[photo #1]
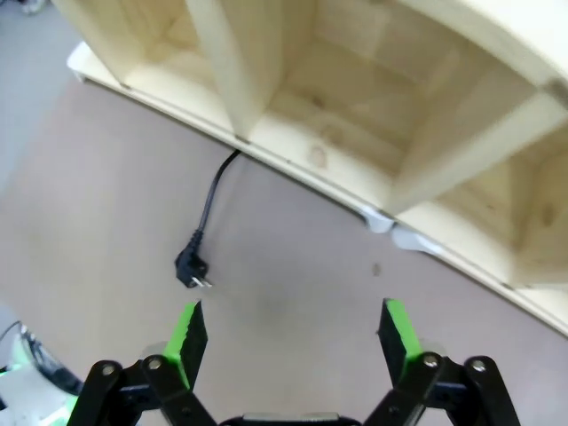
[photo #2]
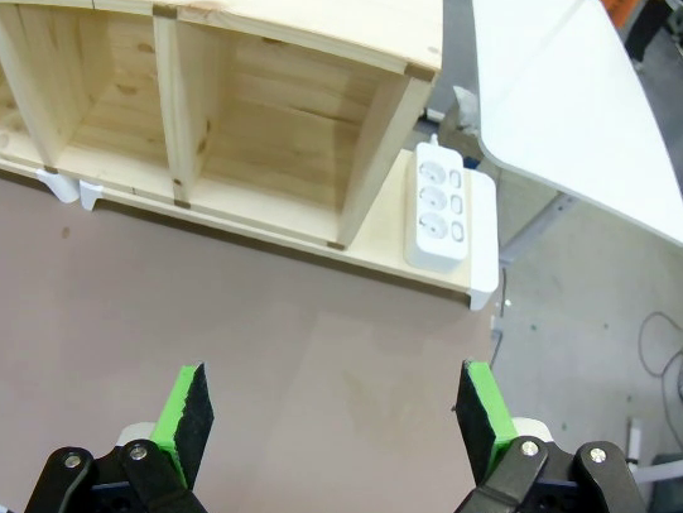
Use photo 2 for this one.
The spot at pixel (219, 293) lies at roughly 21.4 inches from the camera.
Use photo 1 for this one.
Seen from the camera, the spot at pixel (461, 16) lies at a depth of 3.6 inches.
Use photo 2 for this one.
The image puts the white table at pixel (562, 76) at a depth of 39.5 inches.
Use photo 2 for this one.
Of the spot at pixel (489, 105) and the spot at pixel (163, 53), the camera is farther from the spot at pixel (489, 105).
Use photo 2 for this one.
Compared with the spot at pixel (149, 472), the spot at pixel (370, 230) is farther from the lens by 19.2 inches.
